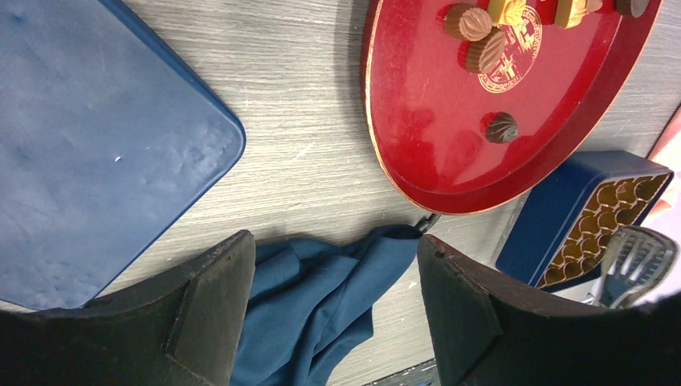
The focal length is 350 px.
- How far to go forward till I'm level with the red tray near [457, 173]?
- 159mm in the pointing direction.
- Where does the chocolate near [466, 19] sit laterally compared with the fingertips?
- 93mm right to line up with the chocolate near [466, 19].
- Is the target, the dark blue cloth near [320, 281], left or right of where the fingers are?
- Left, no doubt.
- Give the lateral move that would center the gripper on the red tray near [457, 173].
- About 120mm right, I think.
